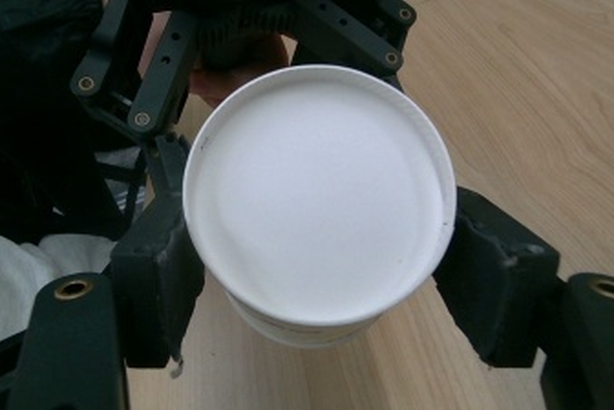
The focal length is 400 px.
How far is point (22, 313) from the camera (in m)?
0.28
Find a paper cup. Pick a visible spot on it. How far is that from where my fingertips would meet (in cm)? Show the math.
Where the fingertips would meet: pixel (313, 213), depth ≈ 11.2 cm
Paper cup: pixel (318, 182), depth ≈ 8.4 cm
Ahead = object depth − fingertip depth = 8.4 − 11.2 = -2.8 cm
Right of the fingertips ≈ -0.1 cm
Down from the fingertips ≈ -0.8 cm
Distance = √(ahead² + right² + down²) = √((-2.8)² + (-0.1)² + (-0.8)²) = 2.9 cm
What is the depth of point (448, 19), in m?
0.38
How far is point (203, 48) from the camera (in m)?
0.15
